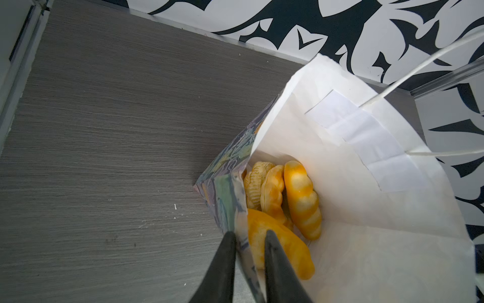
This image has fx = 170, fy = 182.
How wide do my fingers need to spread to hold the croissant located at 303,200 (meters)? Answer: 0.046 m
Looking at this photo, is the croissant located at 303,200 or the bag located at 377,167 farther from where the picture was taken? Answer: the croissant
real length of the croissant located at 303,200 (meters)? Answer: 0.115 m
